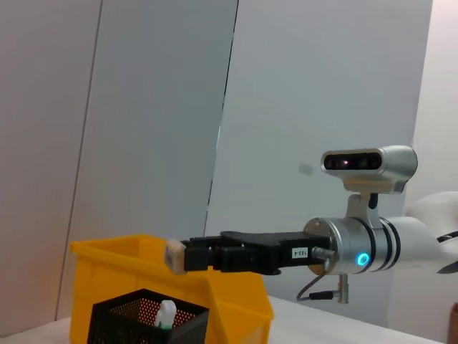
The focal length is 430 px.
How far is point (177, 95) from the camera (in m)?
0.784
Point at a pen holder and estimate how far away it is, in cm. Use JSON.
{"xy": [123, 319], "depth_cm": 33.2}
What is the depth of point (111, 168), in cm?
64.5
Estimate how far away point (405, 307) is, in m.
2.588
